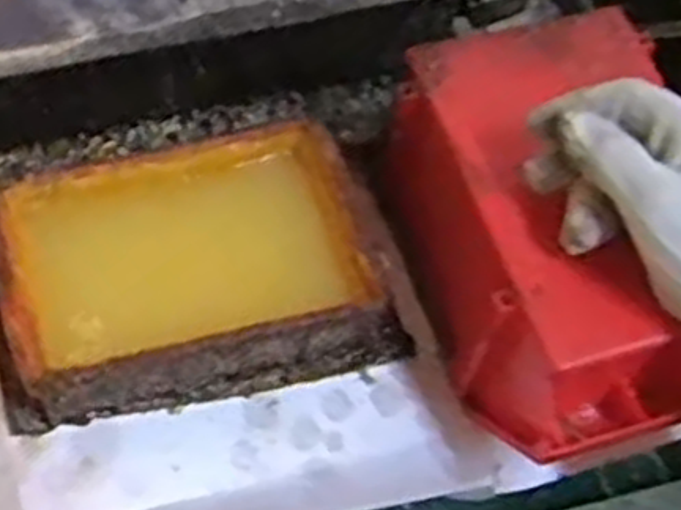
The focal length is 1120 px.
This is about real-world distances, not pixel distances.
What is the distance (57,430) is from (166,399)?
0.063 m

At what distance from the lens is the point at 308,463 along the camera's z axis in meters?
0.629

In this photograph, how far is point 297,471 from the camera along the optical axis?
62.6 centimetres

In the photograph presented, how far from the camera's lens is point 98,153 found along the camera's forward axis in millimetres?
715

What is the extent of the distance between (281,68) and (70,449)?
308 millimetres

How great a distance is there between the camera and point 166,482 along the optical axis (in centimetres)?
60.8

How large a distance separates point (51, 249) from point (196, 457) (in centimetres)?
22.2

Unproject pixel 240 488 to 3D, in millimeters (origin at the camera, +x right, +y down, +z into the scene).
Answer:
(-55, 129, 616)

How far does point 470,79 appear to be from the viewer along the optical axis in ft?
2.056

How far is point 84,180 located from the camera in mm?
631

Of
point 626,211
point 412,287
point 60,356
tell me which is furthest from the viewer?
point 60,356

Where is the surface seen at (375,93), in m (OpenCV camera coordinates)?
(0.024, -0.110, 0.766)

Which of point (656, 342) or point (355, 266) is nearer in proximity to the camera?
point (656, 342)

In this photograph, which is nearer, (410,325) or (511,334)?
(511,334)

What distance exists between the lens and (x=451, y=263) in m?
0.640

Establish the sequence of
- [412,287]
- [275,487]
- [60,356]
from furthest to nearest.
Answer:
[60,356] → [412,287] → [275,487]

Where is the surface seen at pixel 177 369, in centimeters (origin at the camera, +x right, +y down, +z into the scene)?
(-8.9, 6.2, 60.2)

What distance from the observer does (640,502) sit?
52.34 inches

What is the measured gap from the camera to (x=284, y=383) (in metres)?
0.648

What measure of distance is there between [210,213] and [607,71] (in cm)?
27.1

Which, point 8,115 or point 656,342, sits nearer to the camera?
point 656,342

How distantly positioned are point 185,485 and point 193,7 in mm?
289

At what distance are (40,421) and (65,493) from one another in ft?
0.142
